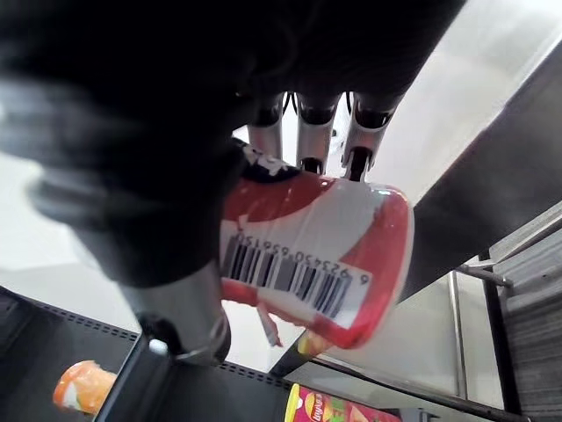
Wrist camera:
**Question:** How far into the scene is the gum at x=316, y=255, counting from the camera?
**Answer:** 89 millimetres.

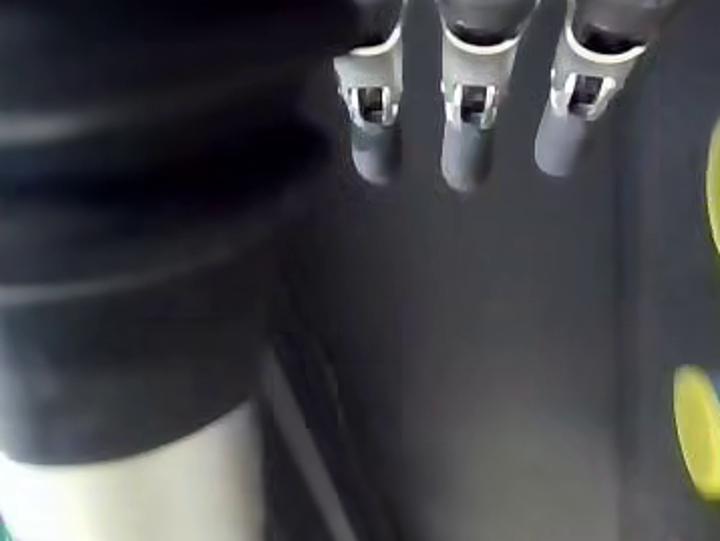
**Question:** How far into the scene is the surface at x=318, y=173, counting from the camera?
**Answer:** 61 millimetres.

